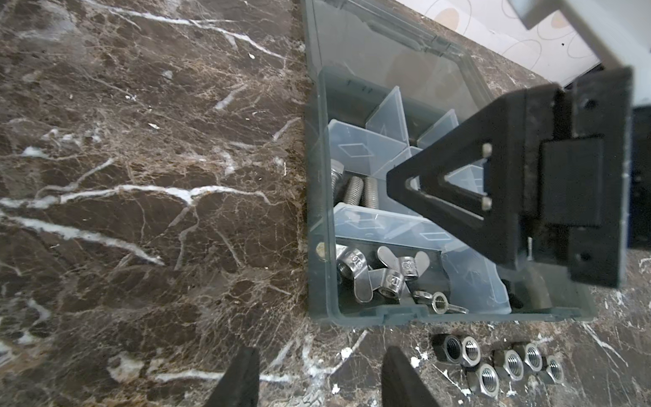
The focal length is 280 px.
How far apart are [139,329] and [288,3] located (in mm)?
347

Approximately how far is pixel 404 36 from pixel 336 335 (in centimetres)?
40.0

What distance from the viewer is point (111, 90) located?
8.14 inches

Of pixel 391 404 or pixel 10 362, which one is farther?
pixel 10 362

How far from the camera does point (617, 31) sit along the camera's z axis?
10.4cm

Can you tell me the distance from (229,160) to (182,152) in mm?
35

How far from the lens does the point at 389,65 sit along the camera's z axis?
384mm

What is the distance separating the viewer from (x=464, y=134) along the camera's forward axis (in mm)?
132

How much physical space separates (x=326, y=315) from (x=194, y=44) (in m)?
0.246

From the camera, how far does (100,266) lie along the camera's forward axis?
16.5 cm

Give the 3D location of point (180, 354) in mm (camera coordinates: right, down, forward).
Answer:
(-86, 84, 167)

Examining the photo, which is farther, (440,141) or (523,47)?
(523,47)

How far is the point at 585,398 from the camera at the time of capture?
1.011 feet

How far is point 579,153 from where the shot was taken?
95 millimetres

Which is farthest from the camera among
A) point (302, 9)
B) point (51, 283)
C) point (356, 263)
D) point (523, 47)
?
point (523, 47)

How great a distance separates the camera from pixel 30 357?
0.140 metres

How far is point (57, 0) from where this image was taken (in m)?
0.214

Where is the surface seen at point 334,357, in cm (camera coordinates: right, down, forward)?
(0.6, 10.4, 20.7)

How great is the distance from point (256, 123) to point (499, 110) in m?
0.193

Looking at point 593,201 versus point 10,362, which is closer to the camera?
point 593,201

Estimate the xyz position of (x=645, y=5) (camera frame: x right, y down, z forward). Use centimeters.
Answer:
(11.6, -6.7, 10.5)

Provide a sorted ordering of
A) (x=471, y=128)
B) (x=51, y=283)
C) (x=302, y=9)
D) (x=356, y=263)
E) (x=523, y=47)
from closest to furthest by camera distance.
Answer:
(x=471, y=128)
(x=51, y=283)
(x=356, y=263)
(x=302, y=9)
(x=523, y=47)

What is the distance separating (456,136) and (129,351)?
20.4cm
